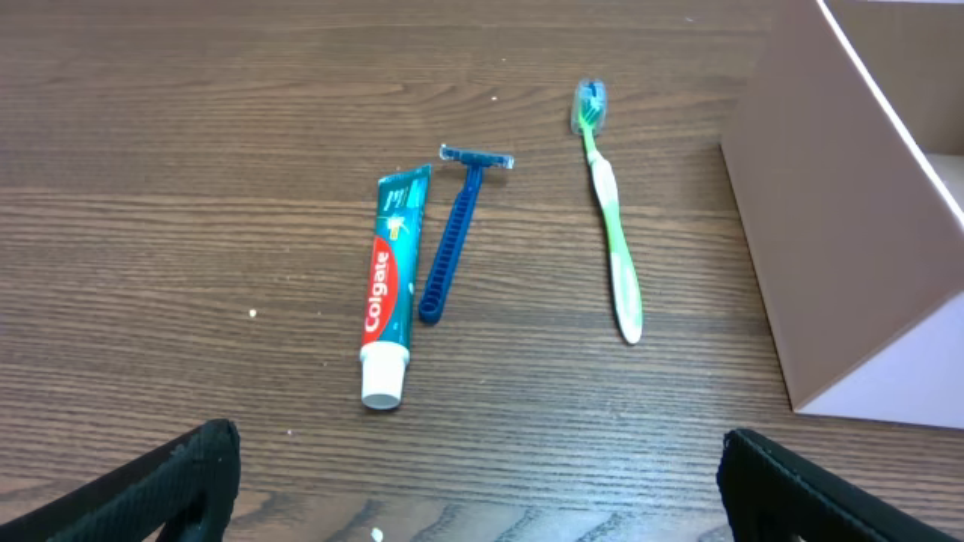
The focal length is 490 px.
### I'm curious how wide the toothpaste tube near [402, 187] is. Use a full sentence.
The real-world width of the toothpaste tube near [402, 187] is close to 0.020m.

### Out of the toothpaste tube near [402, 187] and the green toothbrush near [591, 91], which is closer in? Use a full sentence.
Between the toothpaste tube near [402, 187] and the green toothbrush near [591, 91], the one closer to the camera is the toothpaste tube.

